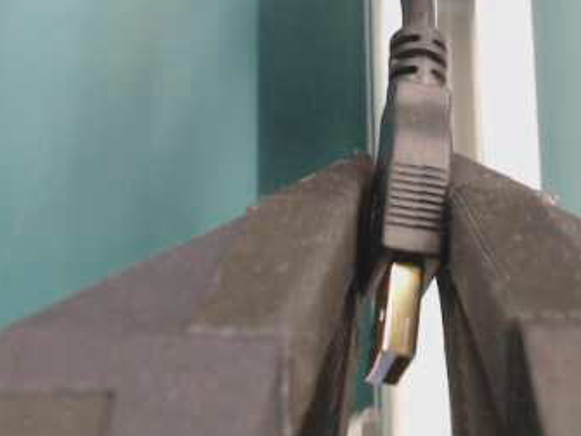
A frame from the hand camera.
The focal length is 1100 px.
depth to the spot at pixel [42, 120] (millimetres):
224
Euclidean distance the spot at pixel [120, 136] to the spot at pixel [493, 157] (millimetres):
76
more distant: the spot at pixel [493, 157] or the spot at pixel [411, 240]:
spot at pixel [493, 157]
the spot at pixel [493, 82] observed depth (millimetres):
197
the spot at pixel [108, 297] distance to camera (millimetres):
91
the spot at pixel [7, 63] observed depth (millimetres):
225
